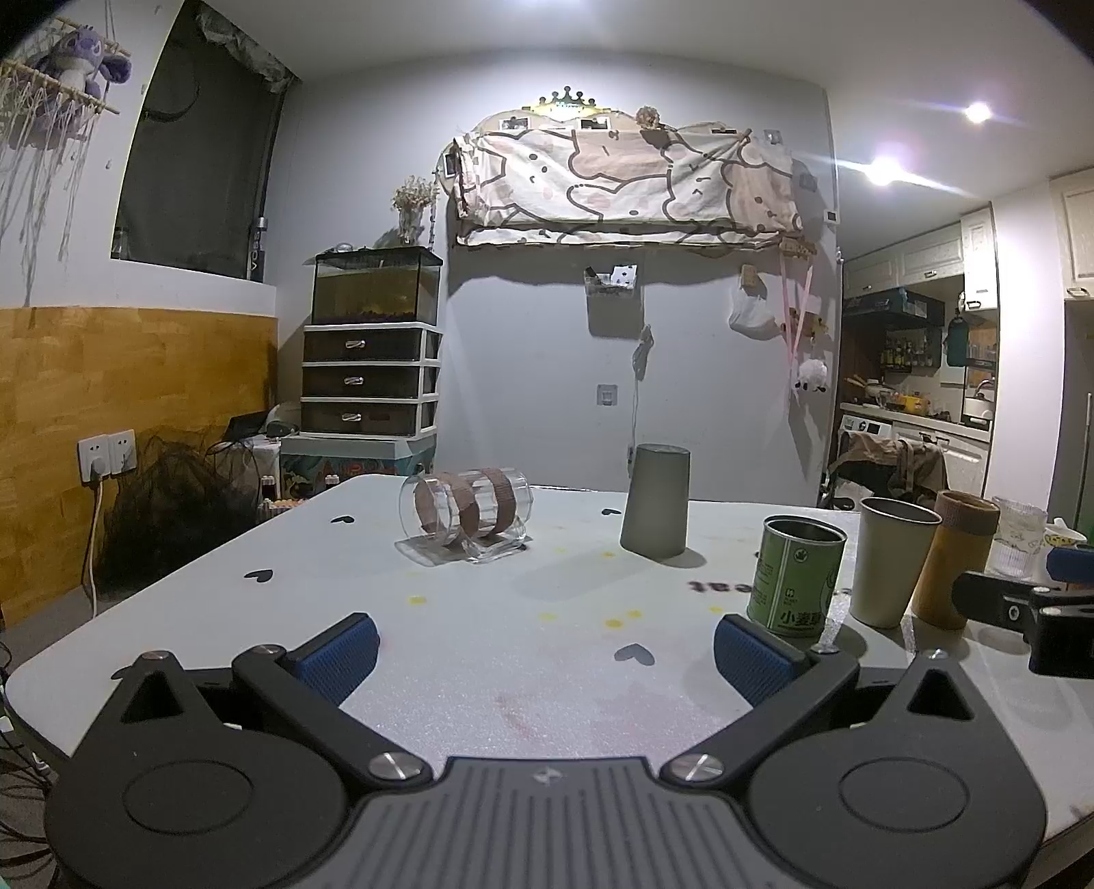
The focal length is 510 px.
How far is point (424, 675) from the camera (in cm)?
31.7
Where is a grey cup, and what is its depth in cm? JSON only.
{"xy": [655, 520], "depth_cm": 55.8}
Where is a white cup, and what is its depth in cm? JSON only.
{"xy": [894, 529], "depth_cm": 36.2}
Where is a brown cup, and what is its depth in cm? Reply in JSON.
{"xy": [970, 520], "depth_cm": 35.1}
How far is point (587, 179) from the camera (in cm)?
122.0
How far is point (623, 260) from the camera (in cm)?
129.1
